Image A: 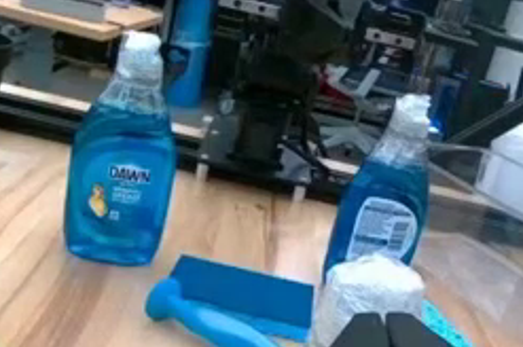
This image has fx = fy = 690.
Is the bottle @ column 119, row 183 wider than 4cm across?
yes
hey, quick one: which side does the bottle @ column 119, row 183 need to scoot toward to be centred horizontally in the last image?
right
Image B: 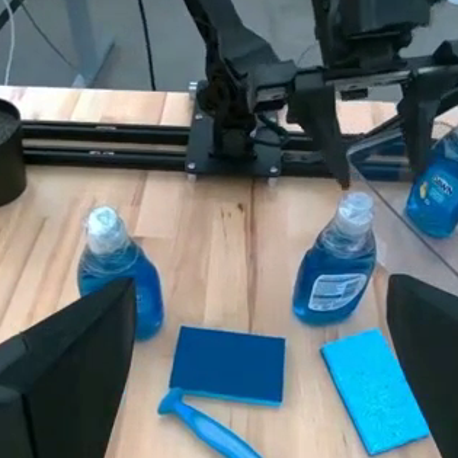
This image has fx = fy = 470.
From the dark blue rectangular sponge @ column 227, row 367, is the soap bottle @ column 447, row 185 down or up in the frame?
up
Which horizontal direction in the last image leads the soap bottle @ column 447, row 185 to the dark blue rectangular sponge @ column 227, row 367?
left
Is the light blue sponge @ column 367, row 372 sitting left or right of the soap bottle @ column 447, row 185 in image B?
left
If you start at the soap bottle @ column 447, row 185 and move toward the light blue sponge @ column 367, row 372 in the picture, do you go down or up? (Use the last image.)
down
